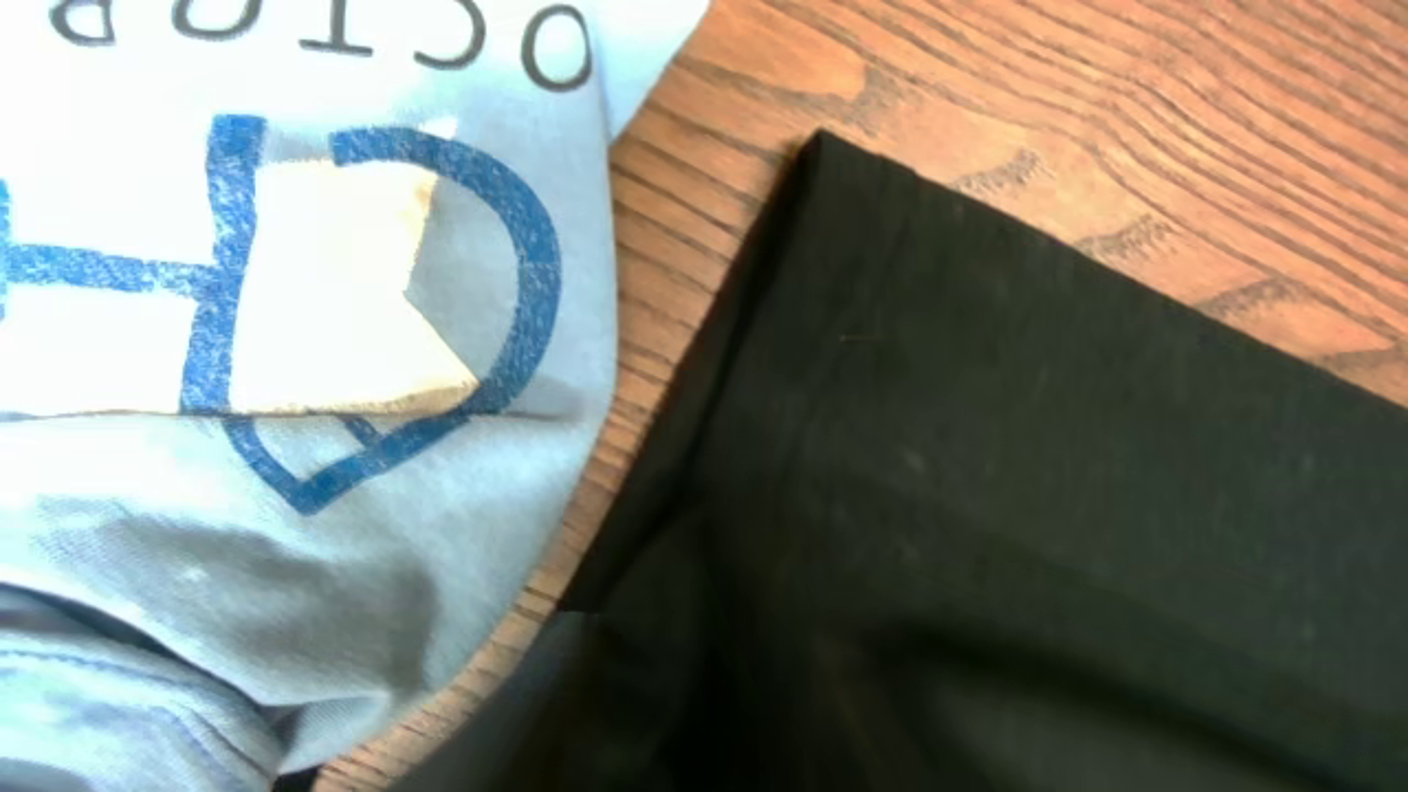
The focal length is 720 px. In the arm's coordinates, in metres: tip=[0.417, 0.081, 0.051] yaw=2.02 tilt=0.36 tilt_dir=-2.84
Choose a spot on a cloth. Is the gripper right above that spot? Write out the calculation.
Cloth: at (304, 199)
Where the gripper would land: (687, 530)
Error right in the image ≈ -0.064 m
Error up in the image ≈ 0.063 m
Image right, in the arm's axes = (cos(yaw), sin(yaw)) = (cos(2.02), sin(2.02)) = (-0.434, 0.901)
Image up, in the arm's axes = (-sin(yaw), cos(yaw)) = (-0.901, -0.434)
Move = error right × image right + error up × image up = -0.064 × (-0.434, 0.901) + 0.063 × (-0.901, -0.434) = (-0.029, -0.085) m
Target = tip + move = (0.417, 0.081) + (-0.029, -0.085) = (0.388, -0.004) m
Distance to move = √((-0.029)² + (-0.085)²) = 0.090 m
Lined up (within 0.02 m)? 0.090 ≥ 0.02, so no
